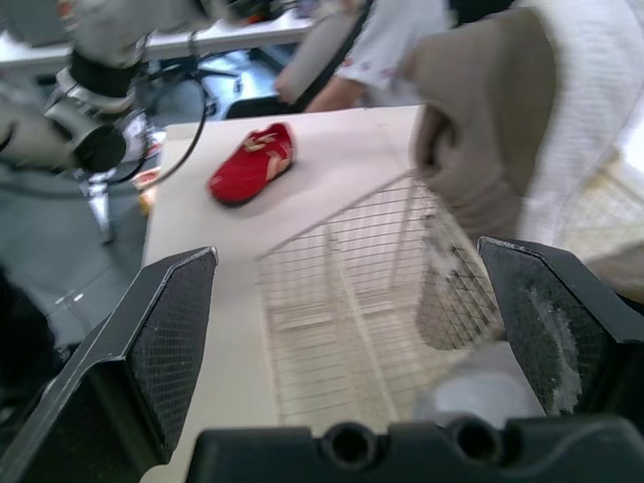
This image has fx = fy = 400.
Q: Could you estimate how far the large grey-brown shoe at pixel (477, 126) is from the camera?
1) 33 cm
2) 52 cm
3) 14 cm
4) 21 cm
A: 4) 21 cm
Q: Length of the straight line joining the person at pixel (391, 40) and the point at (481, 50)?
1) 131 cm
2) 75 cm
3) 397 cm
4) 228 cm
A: 2) 75 cm
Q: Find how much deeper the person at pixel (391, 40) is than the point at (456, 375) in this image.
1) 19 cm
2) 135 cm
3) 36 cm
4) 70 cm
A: 4) 70 cm
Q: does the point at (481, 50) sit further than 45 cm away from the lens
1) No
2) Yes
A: 1) No
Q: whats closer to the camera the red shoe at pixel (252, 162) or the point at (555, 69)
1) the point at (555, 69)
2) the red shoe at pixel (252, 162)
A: 1) the point at (555, 69)
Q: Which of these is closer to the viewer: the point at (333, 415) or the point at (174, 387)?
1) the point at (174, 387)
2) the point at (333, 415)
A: 1) the point at (174, 387)
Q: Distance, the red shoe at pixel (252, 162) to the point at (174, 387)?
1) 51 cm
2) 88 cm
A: 1) 51 cm
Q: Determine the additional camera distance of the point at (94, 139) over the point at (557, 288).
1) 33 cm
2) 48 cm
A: 1) 33 cm
